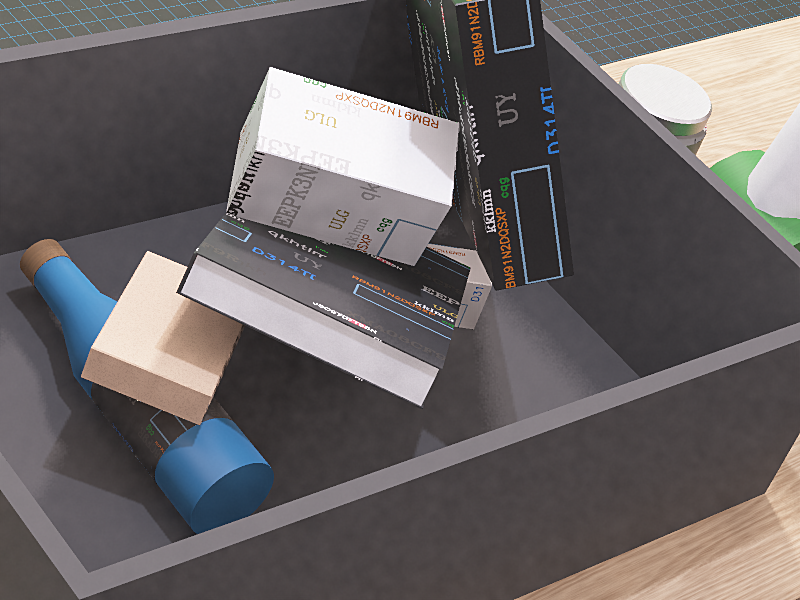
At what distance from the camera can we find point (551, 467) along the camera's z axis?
1.218 meters

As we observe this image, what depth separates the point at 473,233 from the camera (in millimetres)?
1371

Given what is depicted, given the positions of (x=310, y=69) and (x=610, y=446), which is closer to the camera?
(x=610, y=446)

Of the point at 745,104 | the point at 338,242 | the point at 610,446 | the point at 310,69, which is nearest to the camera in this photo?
the point at 610,446

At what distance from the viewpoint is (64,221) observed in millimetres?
1431

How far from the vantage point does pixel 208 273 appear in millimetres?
1225

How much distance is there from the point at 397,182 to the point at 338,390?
18.8 centimetres

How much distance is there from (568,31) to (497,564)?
2562mm

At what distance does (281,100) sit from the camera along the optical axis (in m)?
1.287

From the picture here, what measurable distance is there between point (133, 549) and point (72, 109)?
0.976ft

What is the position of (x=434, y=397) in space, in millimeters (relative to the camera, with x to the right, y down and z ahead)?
(24, 67, 1434)

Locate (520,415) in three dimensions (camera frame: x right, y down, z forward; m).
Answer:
(0.083, 0.080, 1.446)

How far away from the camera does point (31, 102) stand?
1332mm

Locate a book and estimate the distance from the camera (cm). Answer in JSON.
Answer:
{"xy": [333, 301], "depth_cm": 124.9}

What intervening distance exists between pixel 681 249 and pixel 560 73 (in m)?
0.160

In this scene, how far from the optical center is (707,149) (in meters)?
1.781

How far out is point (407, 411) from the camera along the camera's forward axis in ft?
4.643

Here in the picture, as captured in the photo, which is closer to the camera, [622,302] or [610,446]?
[610,446]
